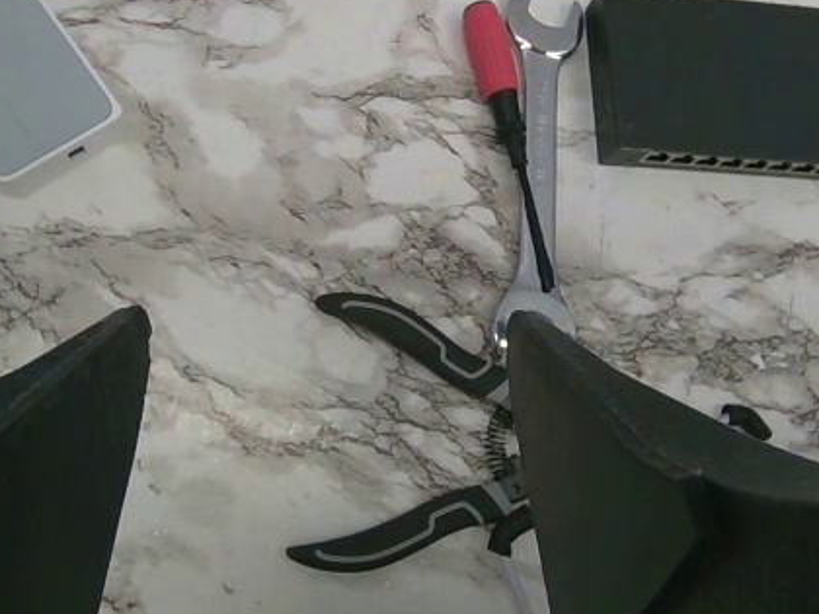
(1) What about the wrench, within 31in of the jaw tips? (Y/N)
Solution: Y
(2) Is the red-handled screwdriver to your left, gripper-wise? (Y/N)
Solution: N
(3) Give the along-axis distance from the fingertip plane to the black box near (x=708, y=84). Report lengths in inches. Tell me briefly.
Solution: 10in more.
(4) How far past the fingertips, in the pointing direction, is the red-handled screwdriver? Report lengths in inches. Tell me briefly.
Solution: Close to 10in.
